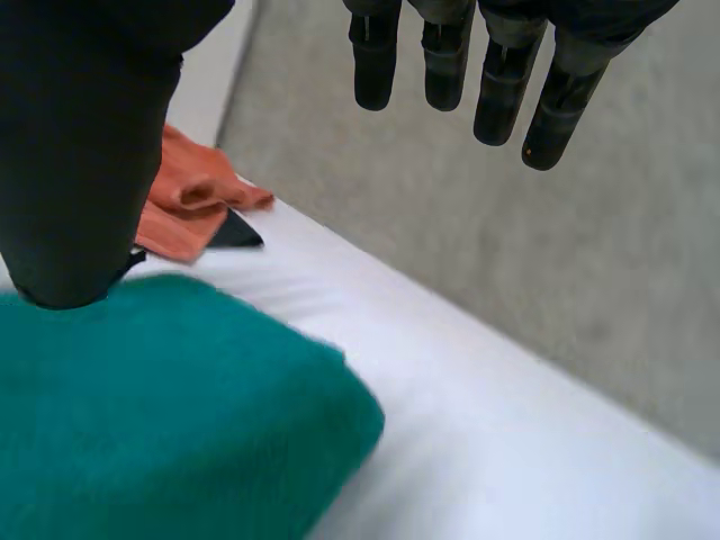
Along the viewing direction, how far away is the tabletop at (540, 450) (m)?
0.384 metres
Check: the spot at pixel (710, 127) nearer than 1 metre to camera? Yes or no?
yes
